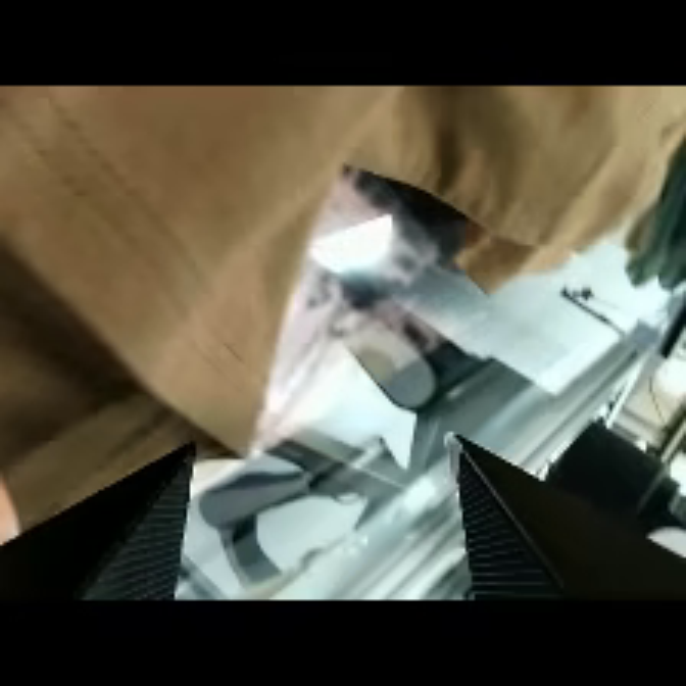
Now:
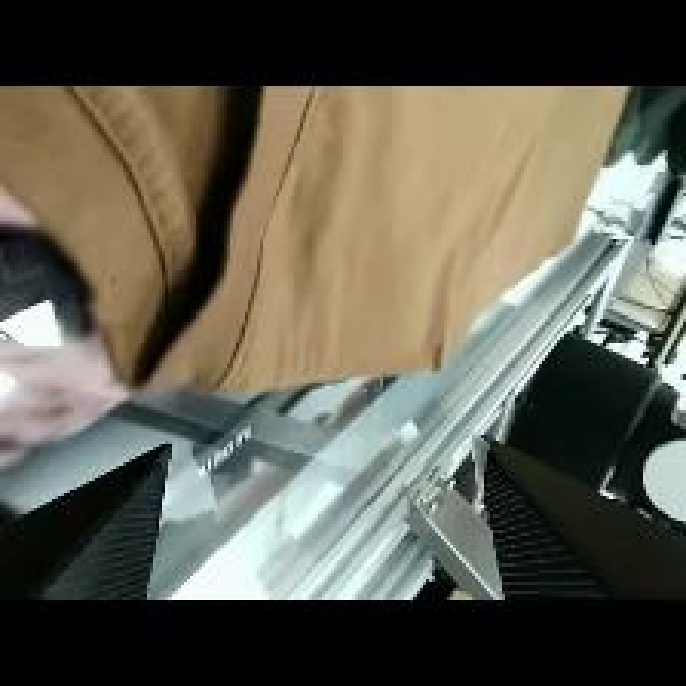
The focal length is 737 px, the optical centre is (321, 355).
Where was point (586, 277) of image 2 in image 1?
[611, 373]
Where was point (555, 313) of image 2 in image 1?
[585, 403]
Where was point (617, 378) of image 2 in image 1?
[632, 456]
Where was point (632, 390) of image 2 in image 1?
[643, 467]
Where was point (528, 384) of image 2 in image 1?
[559, 451]
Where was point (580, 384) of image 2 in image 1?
[601, 457]
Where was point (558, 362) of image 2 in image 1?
[585, 437]
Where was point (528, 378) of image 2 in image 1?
[560, 446]
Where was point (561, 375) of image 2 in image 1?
[587, 448]
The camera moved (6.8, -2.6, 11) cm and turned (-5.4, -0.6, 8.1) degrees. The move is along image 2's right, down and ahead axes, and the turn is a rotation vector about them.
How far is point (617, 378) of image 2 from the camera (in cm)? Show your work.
In image 1: (632, 456)
Lens distortion: small
Corrected for the turn = (632, 456) rotated by (5.4, 0.6, -8.1) degrees = (646, 341)
Disparity in y = 341 - 378 = -37 px
Pixels from centre = 341 - 355 = -14 px
Depth = (focal length * move down - pixels from centre * move ahead) / disparity = (737 * (-2.6) - (-14) * 11) / (-37) = (-1916.2 - (-154)) / (-37) = -1762.2 / (-37) = 47.6 cm
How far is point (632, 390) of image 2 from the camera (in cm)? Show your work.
In image 1: (643, 467)
Lens distortion: small
Corrected for the turn = (643, 467) rotated by (5.4, 0.6, -8.1) degrees = (658, 351)
Disparity in y = 351 - 390 = -39 px
Pixels from centre = 351 - 355 = -4 px
Depth = (focal length * move down - pixels from centre * move ahead) / disparity = (737 * (-2.6) - (-4) * 11) / (-39) = (-1916.2 - (-44)) / (-39) = -1872.2 / (-39) = 48.0 cm
